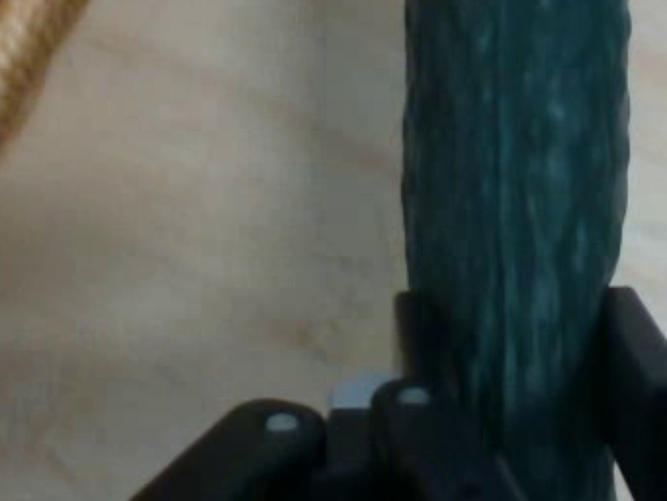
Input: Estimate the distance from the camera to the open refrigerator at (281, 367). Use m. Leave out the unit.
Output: no open refrigerator visible
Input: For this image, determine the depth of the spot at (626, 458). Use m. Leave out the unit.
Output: 0.167
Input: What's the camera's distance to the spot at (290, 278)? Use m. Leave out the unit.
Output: 0.267
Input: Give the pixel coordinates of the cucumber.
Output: (513, 108)
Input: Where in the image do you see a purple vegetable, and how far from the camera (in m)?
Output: no purple vegetable in this image
